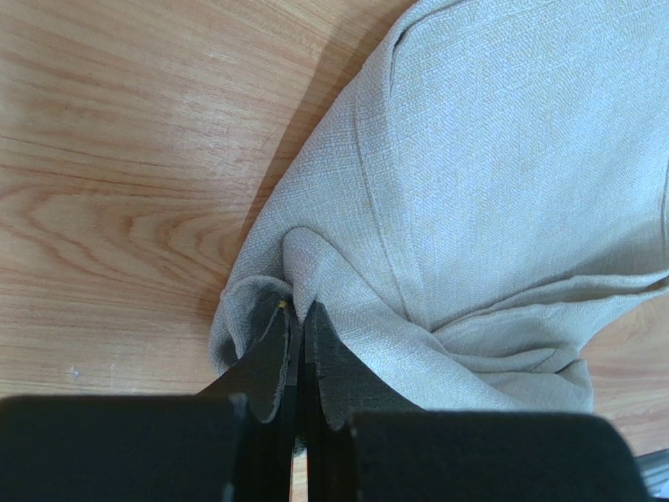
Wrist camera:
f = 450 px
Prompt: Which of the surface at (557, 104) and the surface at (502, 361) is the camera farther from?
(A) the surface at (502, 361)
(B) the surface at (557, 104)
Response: (A)

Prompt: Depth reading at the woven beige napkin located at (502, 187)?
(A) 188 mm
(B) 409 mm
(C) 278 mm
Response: (A)

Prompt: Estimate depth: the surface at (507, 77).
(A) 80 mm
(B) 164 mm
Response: (B)

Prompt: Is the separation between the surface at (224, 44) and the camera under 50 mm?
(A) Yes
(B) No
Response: (B)

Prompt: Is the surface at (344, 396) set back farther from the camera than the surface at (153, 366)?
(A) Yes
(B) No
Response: (B)

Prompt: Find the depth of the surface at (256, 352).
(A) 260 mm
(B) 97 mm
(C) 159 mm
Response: (B)

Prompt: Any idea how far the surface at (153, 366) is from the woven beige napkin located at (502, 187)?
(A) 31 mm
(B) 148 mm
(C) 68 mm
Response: (B)

